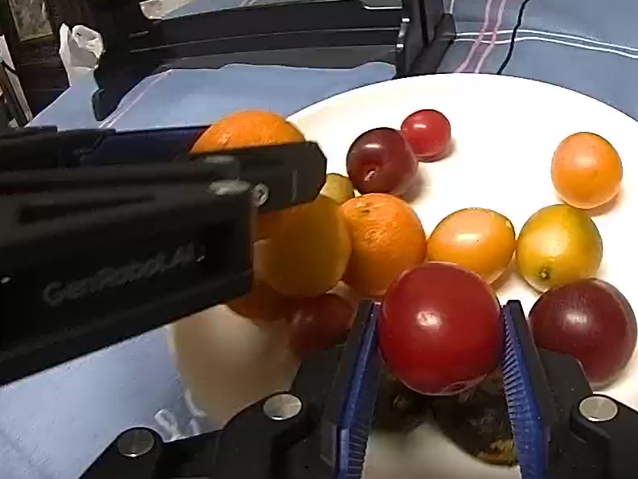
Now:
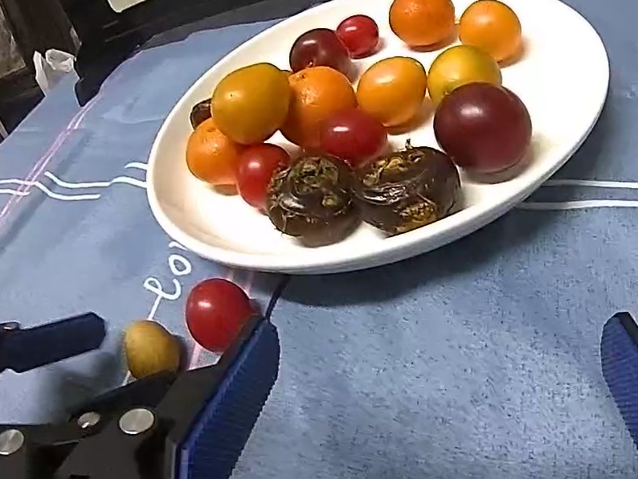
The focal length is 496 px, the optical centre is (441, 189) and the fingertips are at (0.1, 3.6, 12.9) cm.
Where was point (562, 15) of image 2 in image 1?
out of view
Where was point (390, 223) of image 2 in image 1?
[471, 445]
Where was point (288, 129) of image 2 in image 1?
[347, 275]
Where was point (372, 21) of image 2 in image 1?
[444, 119]
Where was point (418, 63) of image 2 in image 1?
[507, 222]
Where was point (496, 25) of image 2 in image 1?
[598, 171]
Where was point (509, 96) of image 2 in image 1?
[616, 299]
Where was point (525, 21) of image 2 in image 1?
[623, 160]
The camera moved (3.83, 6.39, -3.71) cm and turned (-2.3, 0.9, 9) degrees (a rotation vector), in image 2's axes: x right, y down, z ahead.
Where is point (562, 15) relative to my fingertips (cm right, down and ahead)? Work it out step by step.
In image 1: out of view, so can't triangulate
Estimated depth ≈ 27.1 cm
Right of the camera ≈ 7.1 cm
Down from the camera ≈ -10.1 cm
Offset = (right, down, depth) − fingertips = (7.1, -10.1, 27.1) − (0.1, 3.6, 12.9) = (7.0, -13.7, 14.2) cm
Would the fingertips close on that exact spot? no
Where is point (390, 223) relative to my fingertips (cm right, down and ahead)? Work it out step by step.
In image 1: (471, 445)
Lens distortion: too large to triangulate
Estimated depth ≈ 18.7 cm
Right of the camera = (x − centre x) × depth / focal length = (390 − 441) × 18.7 / 496 = -1.9 cm
Down from the camera = (y − centre y) × depth / focal length = (223 − 189) × 18.7 / 496 = 1.3 cm
Offset = (right, down, depth) − fingertips = (-1.9, 1.3, 18.7) − (0.1, 3.6, 12.9) = (-2.0, -2.3, 5.8) cm
Would the fingertips close on that exact spot? no
